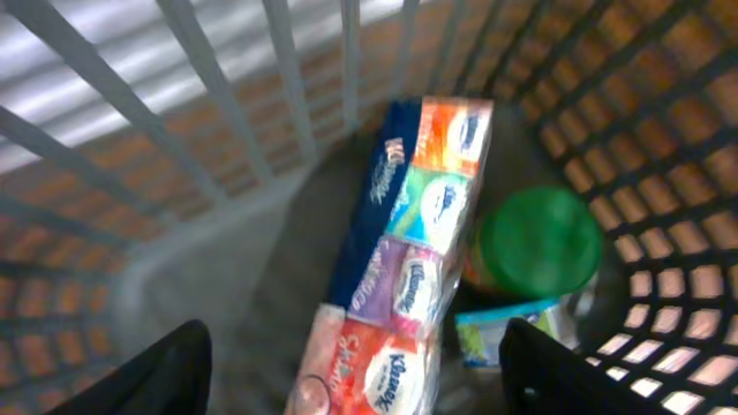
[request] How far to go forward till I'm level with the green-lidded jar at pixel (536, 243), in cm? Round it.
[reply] 12 centimetres
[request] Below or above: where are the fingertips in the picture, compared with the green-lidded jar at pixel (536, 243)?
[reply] Below
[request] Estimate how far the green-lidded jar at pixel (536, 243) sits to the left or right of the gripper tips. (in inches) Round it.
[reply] Right: 4 inches
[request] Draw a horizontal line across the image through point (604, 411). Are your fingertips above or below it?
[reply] Above
